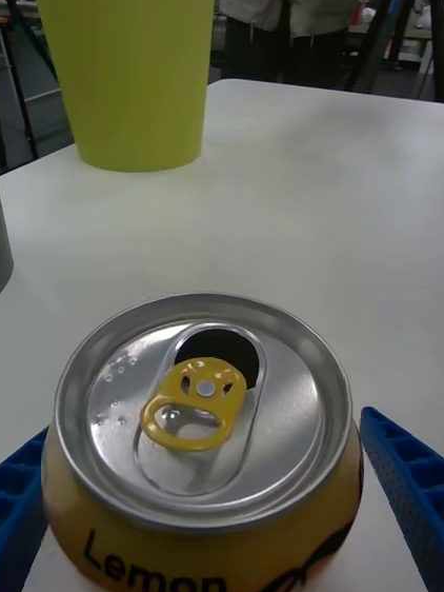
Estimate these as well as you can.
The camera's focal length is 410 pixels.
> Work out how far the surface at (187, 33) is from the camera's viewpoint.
16.5 inches
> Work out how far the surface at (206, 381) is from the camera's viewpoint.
3.1 inches
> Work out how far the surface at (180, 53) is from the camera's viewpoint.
16.8 inches
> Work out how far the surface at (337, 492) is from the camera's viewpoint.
2.8 inches
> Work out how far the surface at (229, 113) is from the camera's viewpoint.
28.2 inches
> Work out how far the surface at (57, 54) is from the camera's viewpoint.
17.0 inches
